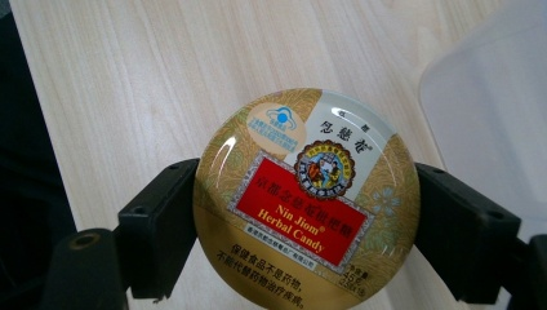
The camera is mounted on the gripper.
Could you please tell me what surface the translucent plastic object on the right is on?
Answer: It is on a light wood-grain surface.
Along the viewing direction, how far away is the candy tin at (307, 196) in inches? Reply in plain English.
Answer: The camera is separated from the candy tin at (307, 196) by 2.9 inches.
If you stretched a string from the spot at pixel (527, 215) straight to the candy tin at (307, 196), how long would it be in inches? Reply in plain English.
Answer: The candy tin at (307, 196) lies at a distance from the spot at pixel (527, 215) of about 7.0 inches.
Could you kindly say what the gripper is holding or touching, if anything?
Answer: The gripper is holding a round gold tin between its black fingers.
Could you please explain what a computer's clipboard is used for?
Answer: It temporarily stores copied or cut content so that it can be pasted elsewhere.
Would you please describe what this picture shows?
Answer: A round gold, red and white tin of Nin Jiom Herbal Candy is seen between two black gripper fingers above a light wood-grain surface, with a translucent plastic object off to the right.
